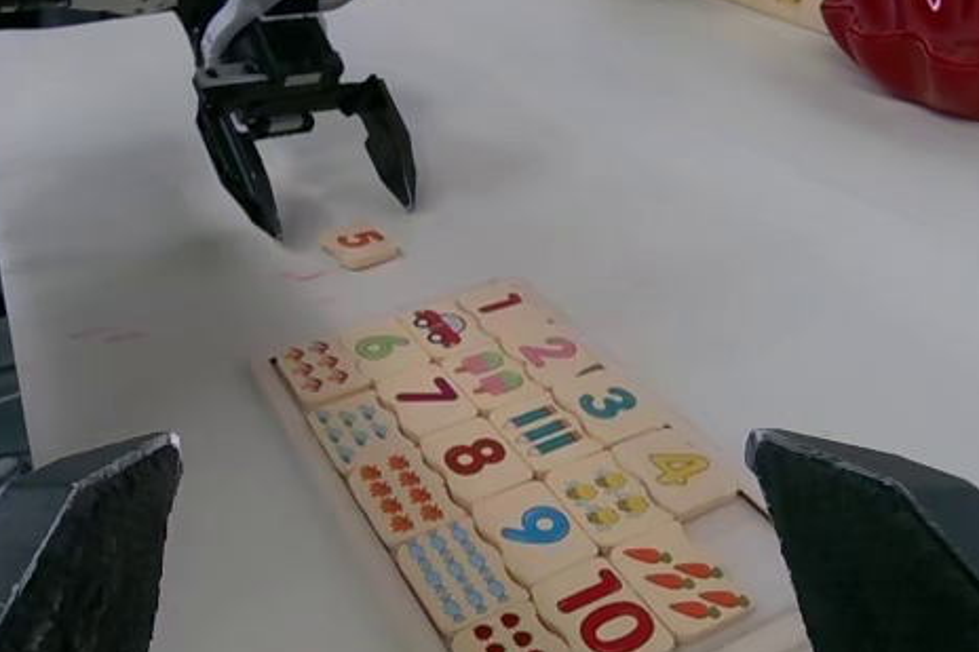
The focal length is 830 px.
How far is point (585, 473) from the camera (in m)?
0.274
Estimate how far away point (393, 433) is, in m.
0.295
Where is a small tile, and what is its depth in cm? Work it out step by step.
Position in the image: (458, 579)
Edge pixels: (421, 599), (497, 550)
Size in the image = √((497 − 421)² + (599 − 550)²) = 90 px
Physical size ≈ 2.8 cm
Depth = focal length × physical size ÷ size in the image = 830 × 2.8 ÷ 90 = 25.8 cm
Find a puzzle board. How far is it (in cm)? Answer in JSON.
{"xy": [577, 568], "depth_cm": 24.5}
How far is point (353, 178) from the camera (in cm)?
46.0
